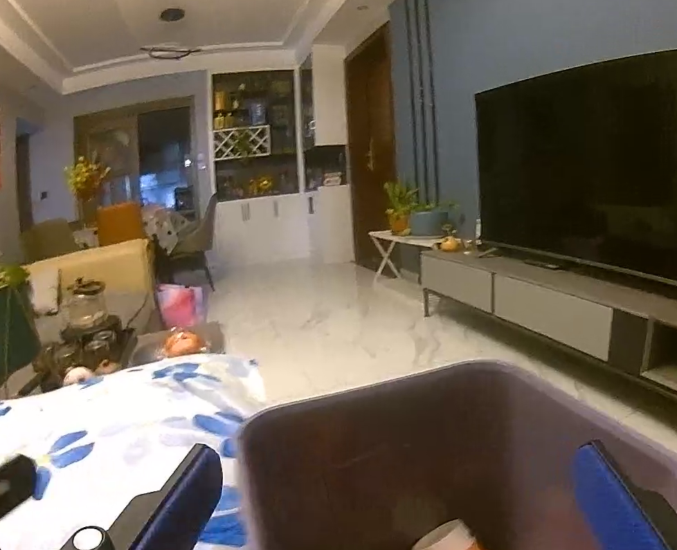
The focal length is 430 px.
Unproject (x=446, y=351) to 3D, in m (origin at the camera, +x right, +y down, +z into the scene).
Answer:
(0.484, 0.342, 1.861)

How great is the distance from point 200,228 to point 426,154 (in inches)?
77.15

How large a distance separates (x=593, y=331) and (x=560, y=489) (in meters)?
1.19

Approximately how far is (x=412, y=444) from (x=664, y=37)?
1729 millimetres

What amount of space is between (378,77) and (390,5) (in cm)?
71.8

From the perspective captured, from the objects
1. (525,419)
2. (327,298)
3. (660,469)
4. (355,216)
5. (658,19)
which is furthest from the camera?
(355,216)

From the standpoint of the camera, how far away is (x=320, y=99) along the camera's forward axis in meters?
4.34

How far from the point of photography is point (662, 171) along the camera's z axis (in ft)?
3.66

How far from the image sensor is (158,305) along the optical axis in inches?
83.86

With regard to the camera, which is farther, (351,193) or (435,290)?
(351,193)

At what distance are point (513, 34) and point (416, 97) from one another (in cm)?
113.9

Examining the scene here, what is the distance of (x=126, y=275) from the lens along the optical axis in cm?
199.1

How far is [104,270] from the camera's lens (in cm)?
195.8

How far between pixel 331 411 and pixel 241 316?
8.563 feet

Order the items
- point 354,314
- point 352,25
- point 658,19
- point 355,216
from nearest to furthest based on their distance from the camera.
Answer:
point 658,19
point 354,314
point 352,25
point 355,216

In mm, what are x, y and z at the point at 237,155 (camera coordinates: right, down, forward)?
(-1197, -1406, 4792)

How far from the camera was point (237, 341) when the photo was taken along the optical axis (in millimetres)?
2352

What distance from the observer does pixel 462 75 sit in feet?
7.90

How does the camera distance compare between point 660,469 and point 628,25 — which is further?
point 628,25

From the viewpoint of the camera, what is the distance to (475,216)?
2.49m

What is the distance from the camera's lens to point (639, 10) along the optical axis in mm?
1146

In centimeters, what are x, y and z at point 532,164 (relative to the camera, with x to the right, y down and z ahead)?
(84.9, -52.1, 174.5)

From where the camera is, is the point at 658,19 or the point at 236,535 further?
the point at 658,19
